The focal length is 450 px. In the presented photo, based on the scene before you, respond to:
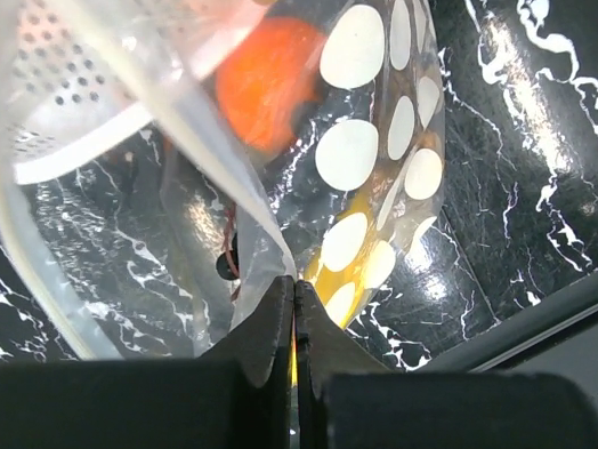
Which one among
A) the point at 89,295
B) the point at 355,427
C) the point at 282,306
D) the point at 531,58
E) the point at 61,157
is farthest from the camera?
the point at 89,295

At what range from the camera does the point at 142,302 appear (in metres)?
0.342

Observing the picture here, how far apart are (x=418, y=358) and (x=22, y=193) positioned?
1.068ft

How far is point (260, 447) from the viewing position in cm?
5.6

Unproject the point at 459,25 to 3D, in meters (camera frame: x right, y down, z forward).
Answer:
(0.111, -0.137, 0.306)

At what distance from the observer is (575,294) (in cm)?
35.1

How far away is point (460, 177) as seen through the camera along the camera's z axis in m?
0.328

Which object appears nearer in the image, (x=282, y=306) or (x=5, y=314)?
(x=282, y=306)

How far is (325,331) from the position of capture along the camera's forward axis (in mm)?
96

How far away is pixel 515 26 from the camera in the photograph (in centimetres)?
30.7

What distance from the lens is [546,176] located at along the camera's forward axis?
330 millimetres

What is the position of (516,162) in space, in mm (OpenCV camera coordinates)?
(161, -45, 327)

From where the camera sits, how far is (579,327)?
358 millimetres

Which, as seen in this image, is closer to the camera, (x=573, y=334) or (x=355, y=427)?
(x=355, y=427)

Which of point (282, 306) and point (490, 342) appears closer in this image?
point (282, 306)

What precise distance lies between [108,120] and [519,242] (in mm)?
298

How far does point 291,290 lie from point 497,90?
262 millimetres

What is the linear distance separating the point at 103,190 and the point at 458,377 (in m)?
0.329

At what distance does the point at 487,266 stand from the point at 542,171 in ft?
0.267

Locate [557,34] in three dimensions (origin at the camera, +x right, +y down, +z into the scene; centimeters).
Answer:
(18.1, -13.2, 30.9)

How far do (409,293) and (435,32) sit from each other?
19.0 centimetres

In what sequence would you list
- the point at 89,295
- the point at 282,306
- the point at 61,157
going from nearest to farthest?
the point at 282,306, the point at 61,157, the point at 89,295

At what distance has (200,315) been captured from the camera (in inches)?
13.60
